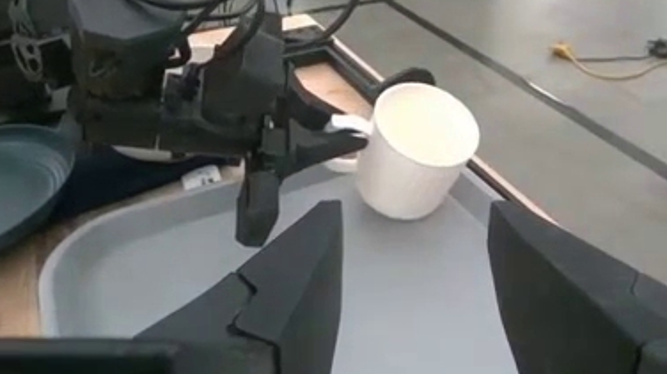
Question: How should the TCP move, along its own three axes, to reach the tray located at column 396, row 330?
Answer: 0.5 in right, 8.7 in down and 9.0 in forward

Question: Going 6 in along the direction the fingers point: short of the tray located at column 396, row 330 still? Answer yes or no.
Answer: Yes

